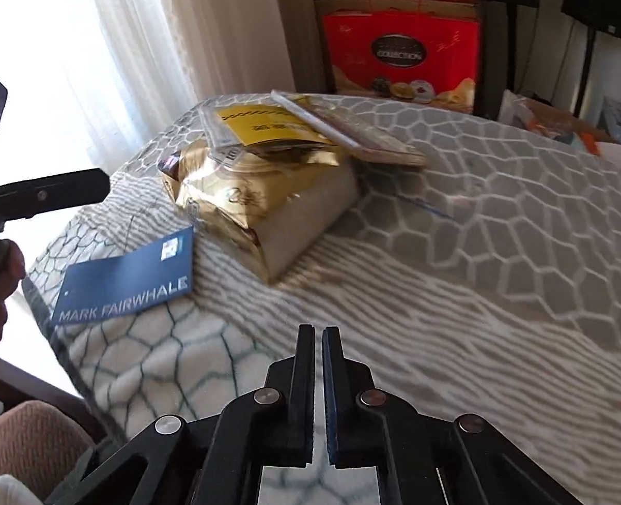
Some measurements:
Question: Where along the depth axis is the surface at <586, 185>, counting from the camera?
1. 104 millimetres 2. 208 millimetres 3. 53 millimetres
Answer: 2

Question: Where along the depth axis is the surface at <53, 188>, counting from the camera?
1. 78 millimetres 2. 118 millimetres 3. 51 millimetres
Answer: 2

Question: Where along the depth axis is the surface at <293, 95>, counting from the camera?
1. 778 millimetres 2. 195 millimetres 3. 389 millimetres
Answer: 3

